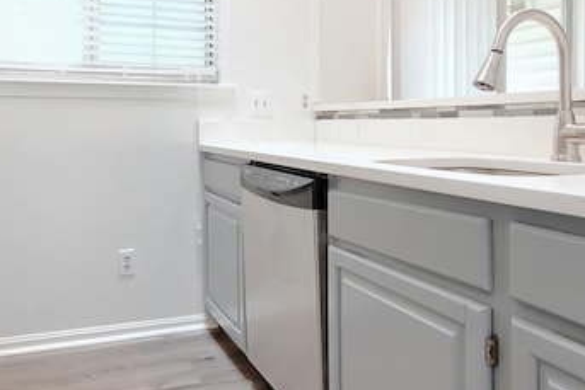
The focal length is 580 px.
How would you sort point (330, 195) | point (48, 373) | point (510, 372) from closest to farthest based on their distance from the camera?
point (510, 372), point (330, 195), point (48, 373)

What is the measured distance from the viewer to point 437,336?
1.07m

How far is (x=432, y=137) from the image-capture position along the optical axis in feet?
7.00

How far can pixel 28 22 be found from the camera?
243 cm

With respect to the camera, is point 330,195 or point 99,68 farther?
point 99,68

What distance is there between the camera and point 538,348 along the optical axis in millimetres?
865

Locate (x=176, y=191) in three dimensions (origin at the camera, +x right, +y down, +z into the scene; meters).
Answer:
(-0.55, -0.01, 2.69)

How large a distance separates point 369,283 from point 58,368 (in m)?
1.56

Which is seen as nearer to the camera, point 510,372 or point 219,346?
point 510,372

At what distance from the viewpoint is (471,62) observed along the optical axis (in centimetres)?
290

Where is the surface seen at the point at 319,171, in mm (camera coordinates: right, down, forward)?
(65, -59, 1512)

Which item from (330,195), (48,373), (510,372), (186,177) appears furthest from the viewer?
(186,177)

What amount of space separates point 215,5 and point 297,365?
6.06 feet

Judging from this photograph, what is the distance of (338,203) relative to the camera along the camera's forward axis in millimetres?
1443

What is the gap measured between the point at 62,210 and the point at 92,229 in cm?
16

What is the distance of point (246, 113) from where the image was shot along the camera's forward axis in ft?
9.23

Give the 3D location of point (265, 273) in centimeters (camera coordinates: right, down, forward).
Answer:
(-9, 26, 189)

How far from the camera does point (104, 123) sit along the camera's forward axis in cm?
254

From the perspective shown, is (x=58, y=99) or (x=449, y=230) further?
(x=58, y=99)

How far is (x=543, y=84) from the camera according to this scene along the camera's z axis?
8.55 ft

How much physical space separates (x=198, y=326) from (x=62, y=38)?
1.47 meters

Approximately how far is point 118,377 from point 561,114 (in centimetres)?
176

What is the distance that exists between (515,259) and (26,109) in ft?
7.05
